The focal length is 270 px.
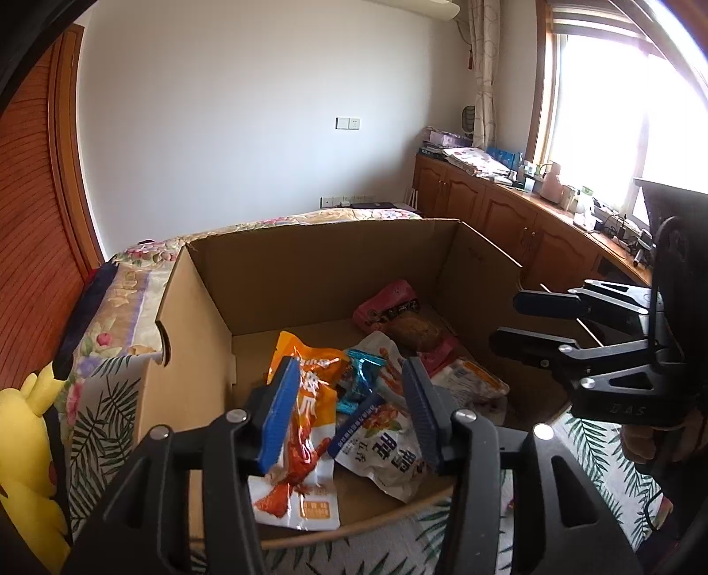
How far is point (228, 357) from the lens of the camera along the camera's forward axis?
253 mm

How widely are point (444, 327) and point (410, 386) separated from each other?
0.791 feet

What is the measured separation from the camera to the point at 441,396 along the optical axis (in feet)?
0.288

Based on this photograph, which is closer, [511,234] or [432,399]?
[432,399]

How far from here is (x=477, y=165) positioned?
1.390 metres

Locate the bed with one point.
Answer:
[593, 478]

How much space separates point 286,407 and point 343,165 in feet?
6.420

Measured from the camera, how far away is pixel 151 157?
1231mm

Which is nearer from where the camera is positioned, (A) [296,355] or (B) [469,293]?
(A) [296,355]

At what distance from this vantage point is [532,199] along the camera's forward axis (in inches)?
45.50

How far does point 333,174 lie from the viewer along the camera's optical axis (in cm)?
182.3

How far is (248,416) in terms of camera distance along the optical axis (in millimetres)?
76

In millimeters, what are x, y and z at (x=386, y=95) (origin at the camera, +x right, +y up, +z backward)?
(240, 1403, -1547)

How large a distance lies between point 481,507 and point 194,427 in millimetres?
165

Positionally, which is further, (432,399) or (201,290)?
(201,290)

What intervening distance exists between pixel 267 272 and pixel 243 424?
20.2 centimetres

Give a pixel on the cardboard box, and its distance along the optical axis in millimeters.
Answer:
(309, 275), 276 millimeters

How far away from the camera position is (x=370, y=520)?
6.01 inches

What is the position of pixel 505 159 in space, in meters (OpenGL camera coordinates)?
(1.019, 0.893, -1.433)
